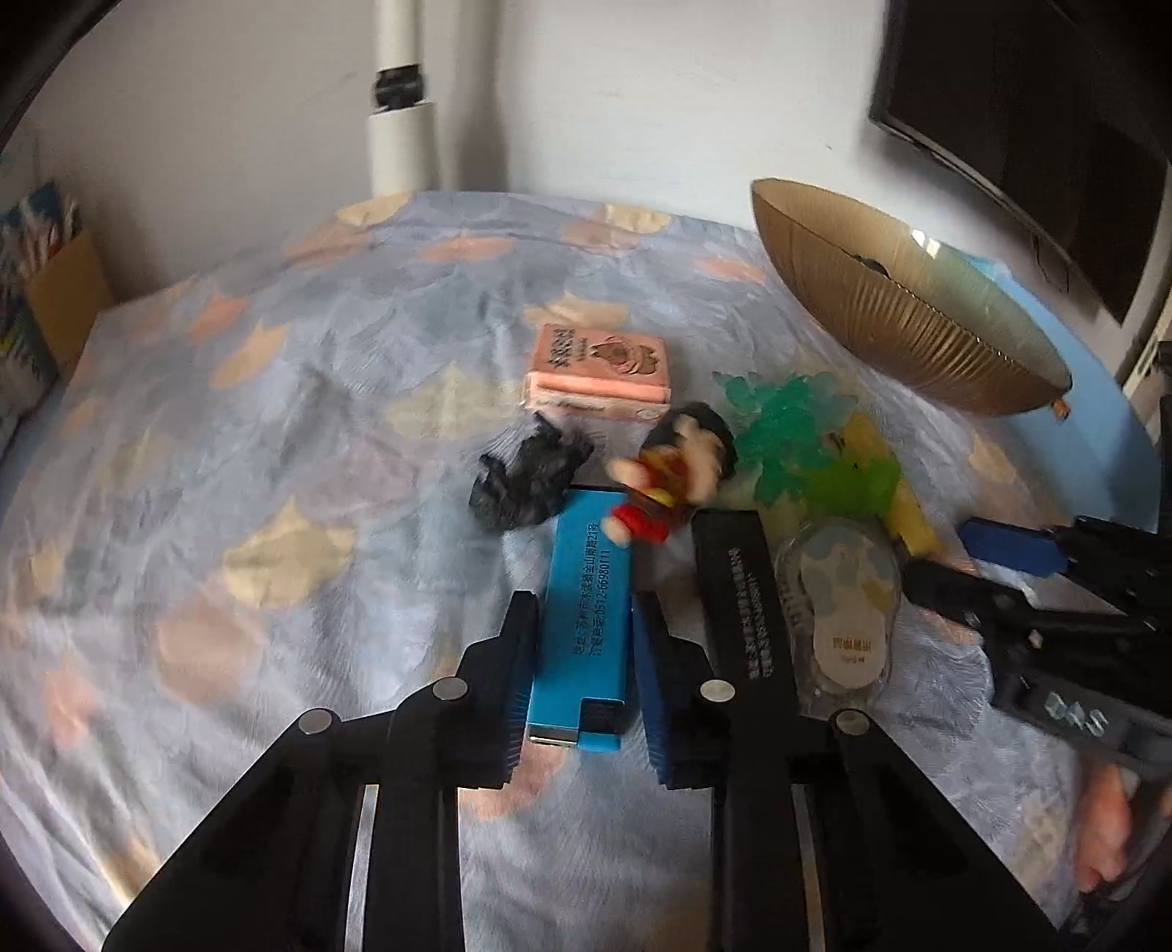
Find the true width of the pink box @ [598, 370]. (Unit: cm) 5 cm
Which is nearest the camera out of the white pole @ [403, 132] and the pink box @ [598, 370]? the pink box
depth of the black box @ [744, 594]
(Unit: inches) 5 in
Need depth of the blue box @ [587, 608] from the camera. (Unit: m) 0.12 m
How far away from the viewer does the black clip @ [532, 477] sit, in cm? 14 cm
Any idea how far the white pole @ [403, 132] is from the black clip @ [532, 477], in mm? 240 mm
